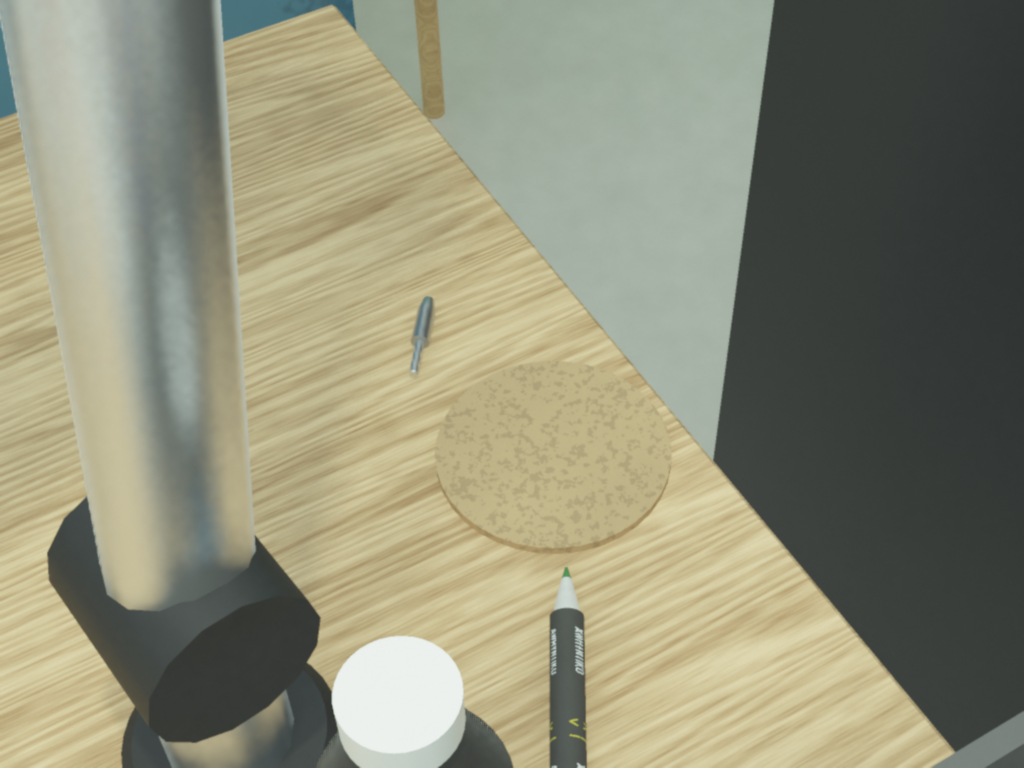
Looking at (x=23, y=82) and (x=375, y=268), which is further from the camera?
(x=375, y=268)

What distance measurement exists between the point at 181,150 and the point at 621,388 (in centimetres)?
34.1

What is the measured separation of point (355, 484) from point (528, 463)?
68mm

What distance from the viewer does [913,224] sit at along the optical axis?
0.963 m

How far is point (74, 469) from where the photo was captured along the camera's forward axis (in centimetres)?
60.0

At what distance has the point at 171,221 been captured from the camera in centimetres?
30.6

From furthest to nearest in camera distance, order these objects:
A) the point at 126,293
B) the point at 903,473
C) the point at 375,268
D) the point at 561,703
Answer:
the point at 903,473, the point at 375,268, the point at 561,703, the point at 126,293

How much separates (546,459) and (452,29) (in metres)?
1.530

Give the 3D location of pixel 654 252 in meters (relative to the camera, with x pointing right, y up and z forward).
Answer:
(0.165, 0.153, 1.750)

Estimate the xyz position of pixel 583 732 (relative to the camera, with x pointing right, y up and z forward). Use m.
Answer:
(0.024, -0.118, 0.510)

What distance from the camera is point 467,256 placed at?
0.673m

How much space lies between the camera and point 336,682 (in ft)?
1.142

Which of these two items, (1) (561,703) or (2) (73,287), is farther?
(1) (561,703)

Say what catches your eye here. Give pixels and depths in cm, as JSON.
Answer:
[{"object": "coaster", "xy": [553, 457], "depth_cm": 59.4}]

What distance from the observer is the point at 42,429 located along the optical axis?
61.3 centimetres

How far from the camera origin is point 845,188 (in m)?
1.015

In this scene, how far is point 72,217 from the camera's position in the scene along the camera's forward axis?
303 mm

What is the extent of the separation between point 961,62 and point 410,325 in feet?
1.314
